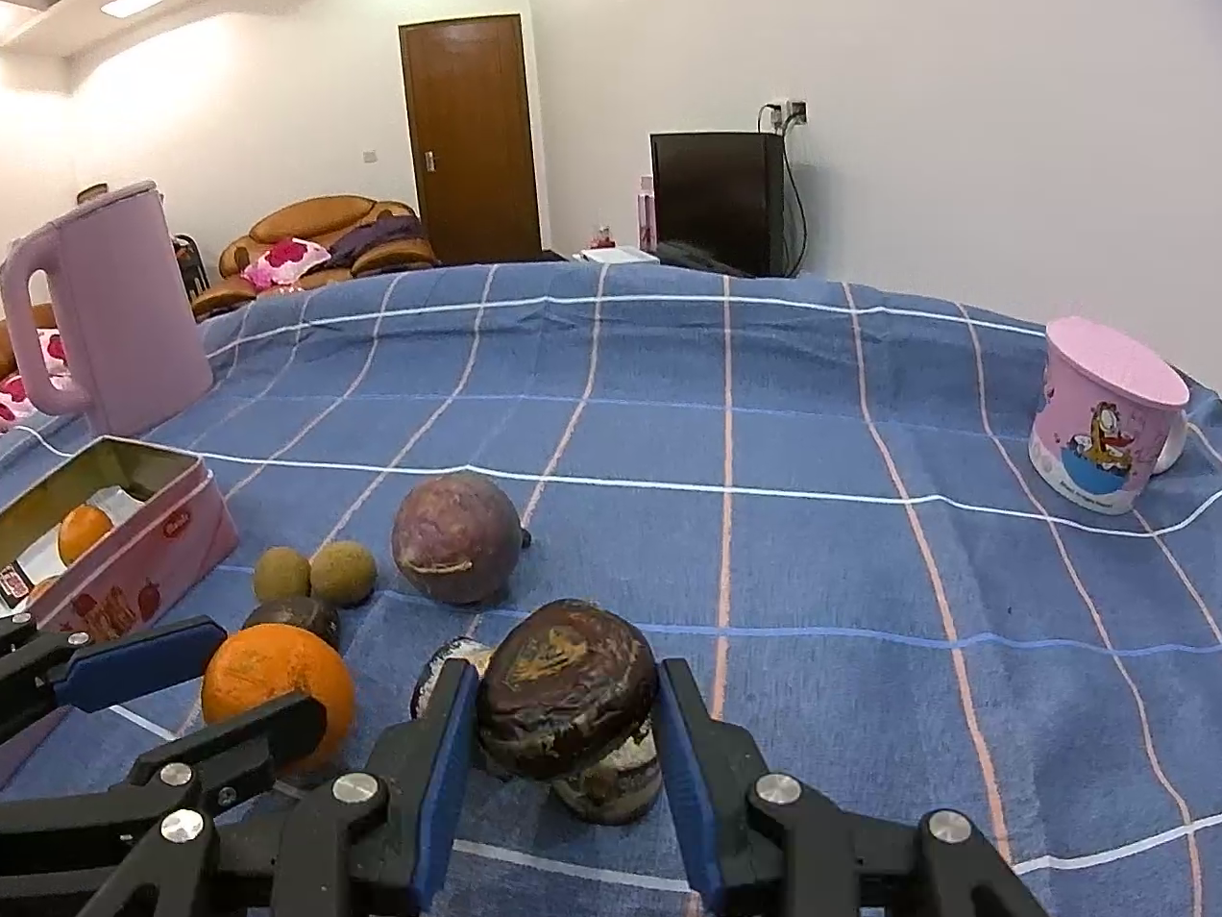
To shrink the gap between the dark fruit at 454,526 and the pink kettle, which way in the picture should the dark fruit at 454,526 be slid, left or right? left
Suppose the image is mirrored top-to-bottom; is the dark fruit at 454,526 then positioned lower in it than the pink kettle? no
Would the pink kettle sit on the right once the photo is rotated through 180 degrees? yes
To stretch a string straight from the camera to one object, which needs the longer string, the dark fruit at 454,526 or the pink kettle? the pink kettle
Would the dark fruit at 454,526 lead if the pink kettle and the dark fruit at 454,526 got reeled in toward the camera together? yes
